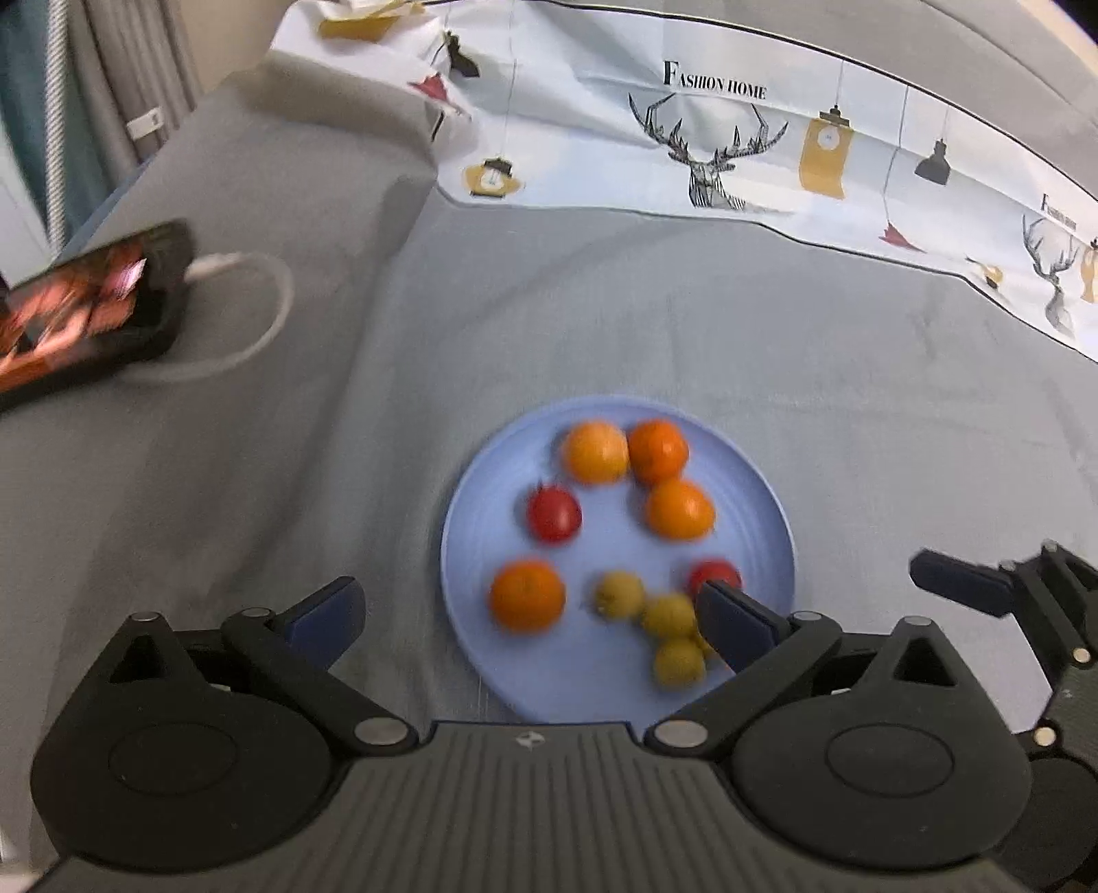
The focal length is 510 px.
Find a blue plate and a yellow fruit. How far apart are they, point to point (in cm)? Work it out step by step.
Blue plate: at (769, 509), depth ≈ 27.8 cm
Yellow fruit: at (620, 595), depth ≈ 25.5 cm
Offset across the image ≈ 10.2 cm
Depth offset = 27.8 - 25.5 = 2.3 cm
Straight-line distance = √(offset across the image² + depth offset²) = √(10.2² + 2.3²) = 10.5 cm
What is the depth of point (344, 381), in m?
0.291
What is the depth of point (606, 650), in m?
0.251
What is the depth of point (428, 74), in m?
0.360
